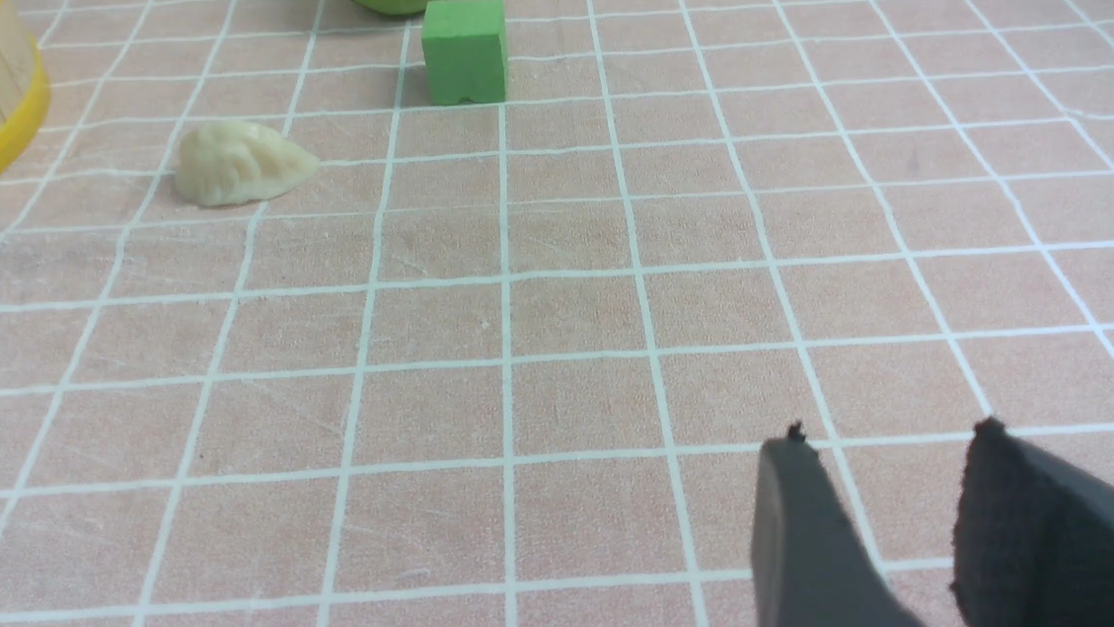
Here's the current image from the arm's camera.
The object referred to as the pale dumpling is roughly 0.06 m long.
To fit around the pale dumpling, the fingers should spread 0.03 m.
